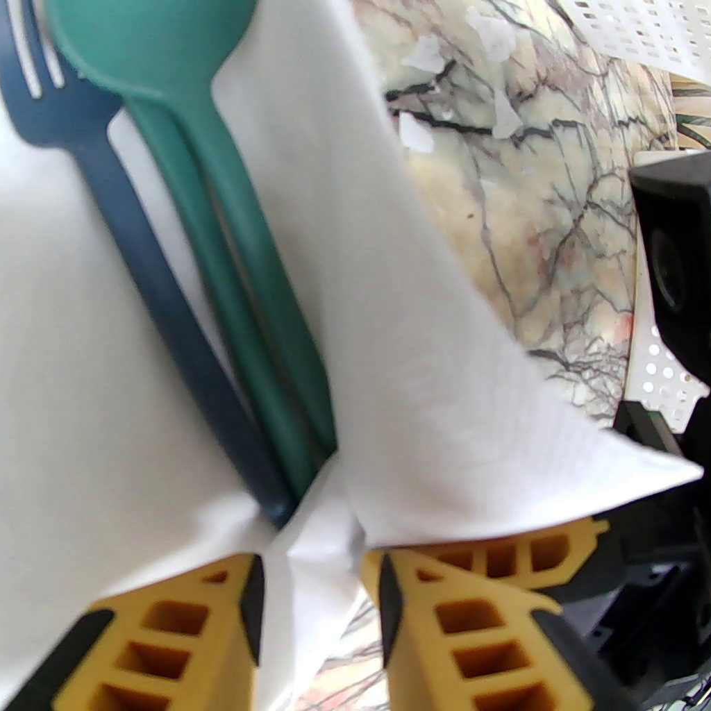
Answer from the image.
**Question:** Which way would a fan aimed from the teal spoon at column 193, row 35 at the dark blue fork at column 69, row 116 push the air, right or left as seen by the camera?
**Answer:** left

**Question:** Is the teal spoon at column 193, row 35's center x pixel coordinate less than the dark blue fork at column 69, row 116's?
**Answer:** no

**Question:** Pulling the napkin at column 76, row 478 to centre it in the picture: is the leading edge its left or right side?
**Answer:** right

